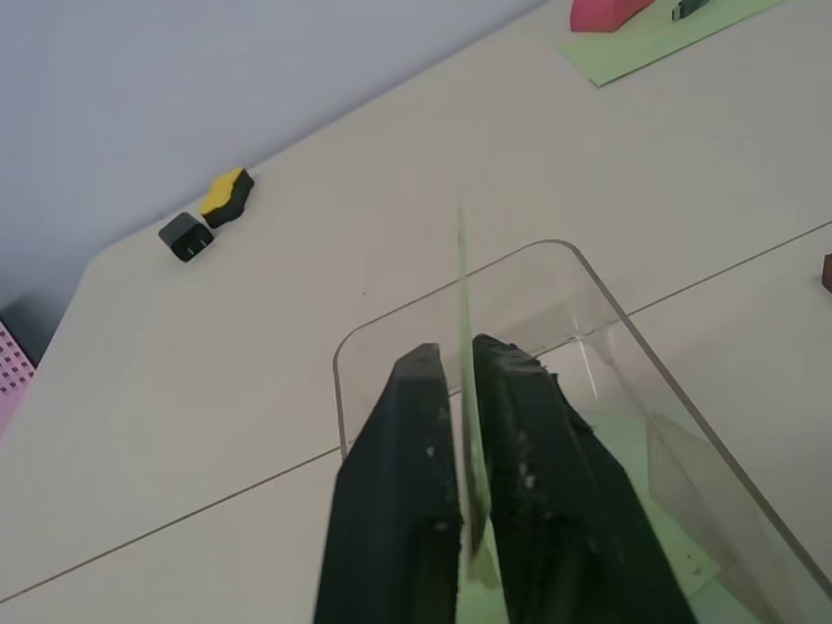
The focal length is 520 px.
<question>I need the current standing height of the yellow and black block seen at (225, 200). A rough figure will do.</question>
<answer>1 inch</answer>
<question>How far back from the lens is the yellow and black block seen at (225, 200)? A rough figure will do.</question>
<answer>20 inches</answer>
